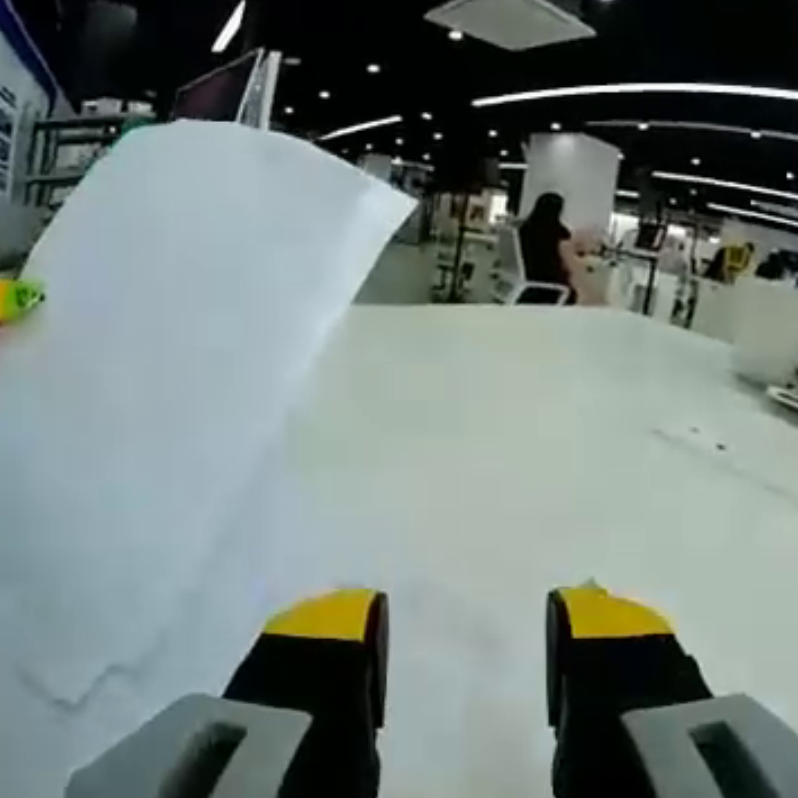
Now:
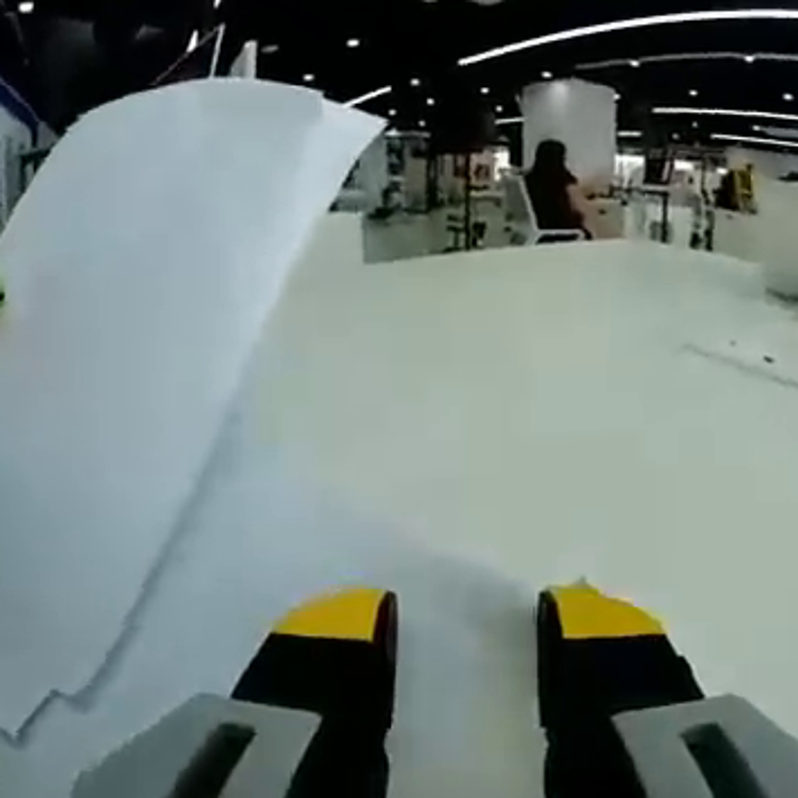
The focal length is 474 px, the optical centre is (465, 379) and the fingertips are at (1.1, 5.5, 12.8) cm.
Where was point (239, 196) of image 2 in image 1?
[290, 256]
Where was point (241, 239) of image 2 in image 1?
[289, 292]
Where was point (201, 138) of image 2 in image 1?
[257, 189]
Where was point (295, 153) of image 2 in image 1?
[344, 224]
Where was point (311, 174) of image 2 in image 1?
[356, 245]
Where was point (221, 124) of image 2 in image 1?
[277, 180]
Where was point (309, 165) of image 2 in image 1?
[355, 236]
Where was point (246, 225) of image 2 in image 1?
[295, 285]
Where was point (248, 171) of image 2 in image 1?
[300, 234]
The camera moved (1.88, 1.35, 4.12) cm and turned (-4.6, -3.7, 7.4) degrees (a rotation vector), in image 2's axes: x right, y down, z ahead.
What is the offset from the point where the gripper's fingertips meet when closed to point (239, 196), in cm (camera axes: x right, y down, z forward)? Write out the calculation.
Match in image 1: (290, 256)
Lens distortion: too large to triangulate
Depth by eye ≈ 19.2 cm
Right of the camera ≈ -10.6 cm
Down from the camera ≈ -8.6 cm
Offset = (right, down, depth) − fingertips = (-10.6, -8.6, 19.2) − (1.1, 5.5, 12.8) = (-11.7, -14.1, 6.4) cm
If I closed now, would that point be between the fingertips? no
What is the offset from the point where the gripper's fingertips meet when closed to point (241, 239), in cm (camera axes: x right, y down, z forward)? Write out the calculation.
Match in image 1: (289, 292)
Lens distortion: too large to triangulate
Depth by eye ≈ 18.9 cm
Right of the camera ≈ -10.0 cm
Down from the camera ≈ -6.3 cm
Offset = (right, down, depth) − fingertips = (-10.0, -6.3, 18.9) − (1.1, 5.5, 12.8) = (-11.1, -11.8, 6.1) cm
If I closed now, would that point be between the fingertips? no
